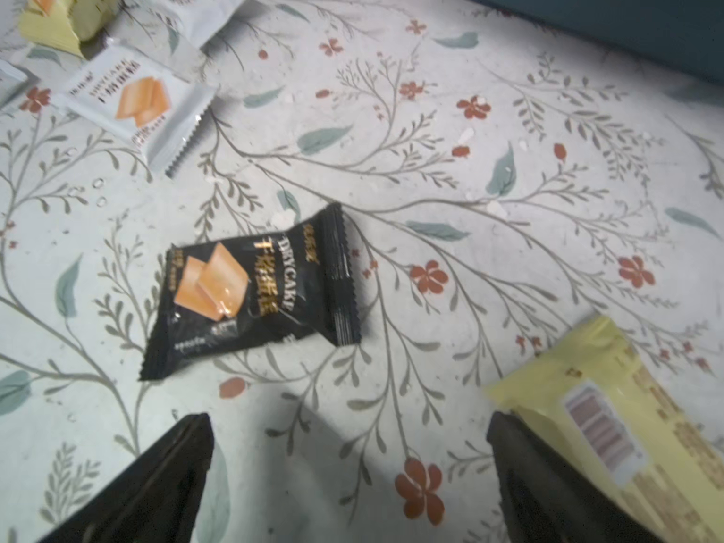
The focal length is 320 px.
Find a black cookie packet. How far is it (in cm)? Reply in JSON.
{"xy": [256, 290], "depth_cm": 12.1}
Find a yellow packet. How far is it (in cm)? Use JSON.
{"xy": [587, 396], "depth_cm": 10.7}
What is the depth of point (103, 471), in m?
0.12
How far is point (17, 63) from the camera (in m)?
0.20
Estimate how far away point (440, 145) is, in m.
0.17
